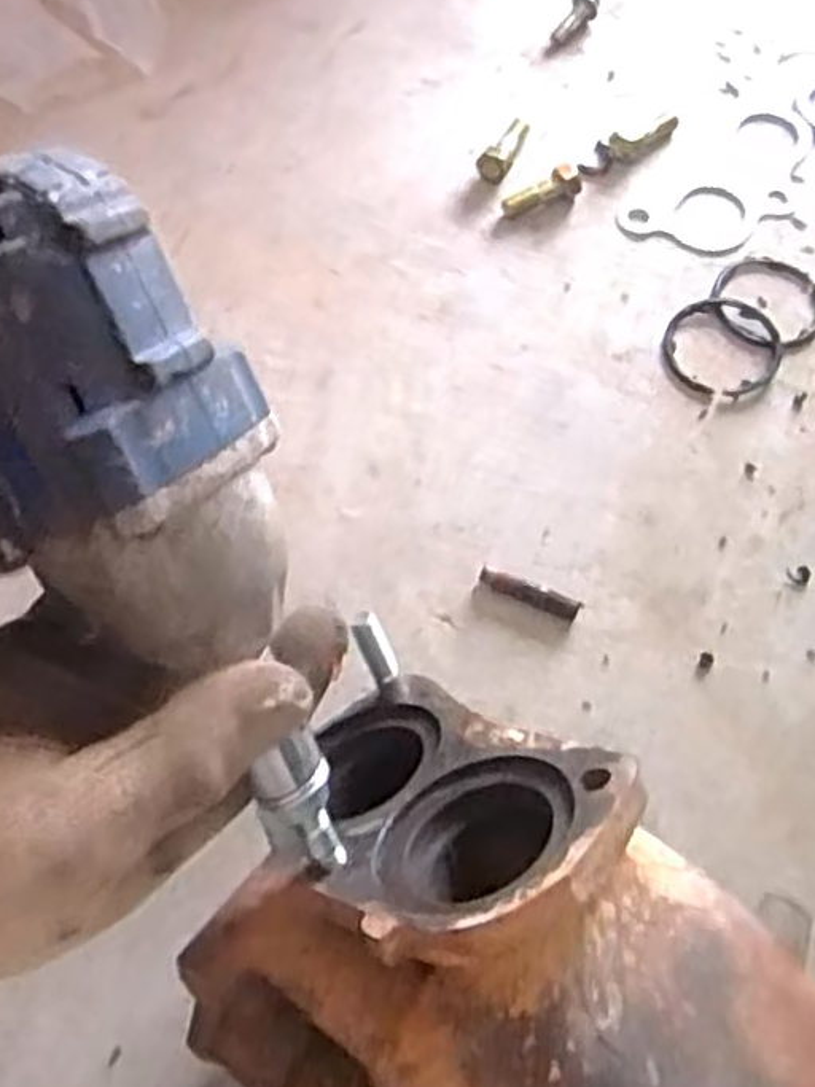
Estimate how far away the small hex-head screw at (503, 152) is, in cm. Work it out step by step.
Edge pixels: (521, 120), (482, 182)
True size ≈ 4.4 cm
Size in pixels = √((521 - 482)² + (182 - 120)²) = 73 px
Focal length ≈ 1040 px
Depth = focal length × true size / size in pixels = 1040 × 4.4 / 73 = 62.7 cm
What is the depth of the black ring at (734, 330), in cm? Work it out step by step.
Edge pixels: (659, 350), (785, 351)
True size ≈ 6.7 cm
Size in pixels = √((785 - 659)² + (351 - 350)²) = 126 px
Depth = focal length × true size / size in pixels = 1040 × 6.7 / 126 = 55.3 cm
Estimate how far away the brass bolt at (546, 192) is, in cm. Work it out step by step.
Edge pixels: (500, 204), (582, 177)
True size ≈ 4.9 cm
Size in pixels = √((582 - 500)² + (204 - 177)²) = 86 px
Depth = focal length × true size / size in pixels = 1040 × 4.9 / 86 = 59.3 cm
